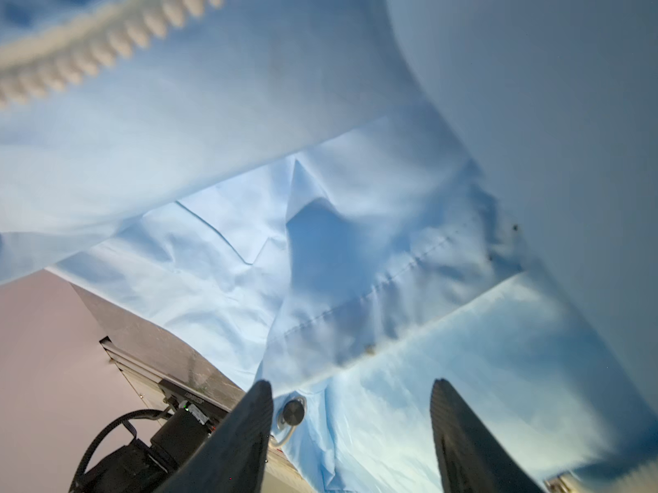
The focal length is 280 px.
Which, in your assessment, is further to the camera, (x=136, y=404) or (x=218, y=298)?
(x=136, y=404)

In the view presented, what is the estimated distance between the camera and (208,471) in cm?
6.9

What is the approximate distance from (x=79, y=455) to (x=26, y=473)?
73mm

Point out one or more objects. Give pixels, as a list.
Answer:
- jacket [337, 256]

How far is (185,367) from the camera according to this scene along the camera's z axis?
418 millimetres

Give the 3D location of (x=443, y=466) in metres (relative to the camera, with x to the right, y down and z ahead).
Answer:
(0.029, 0.052, 0.070)

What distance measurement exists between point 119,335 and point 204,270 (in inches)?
17.92

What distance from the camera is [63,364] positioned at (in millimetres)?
580

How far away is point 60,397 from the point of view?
0.58 m

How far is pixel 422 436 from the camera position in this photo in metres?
0.18

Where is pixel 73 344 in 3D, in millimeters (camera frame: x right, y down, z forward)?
(-496, 178, 589)

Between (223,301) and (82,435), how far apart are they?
2.177 feet

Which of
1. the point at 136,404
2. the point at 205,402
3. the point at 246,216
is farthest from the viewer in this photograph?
the point at 136,404

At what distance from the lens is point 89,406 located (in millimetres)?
619

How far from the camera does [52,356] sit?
0.57m

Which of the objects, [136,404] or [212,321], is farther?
[136,404]

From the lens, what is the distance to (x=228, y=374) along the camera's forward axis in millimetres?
278

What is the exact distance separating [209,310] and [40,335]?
548 millimetres
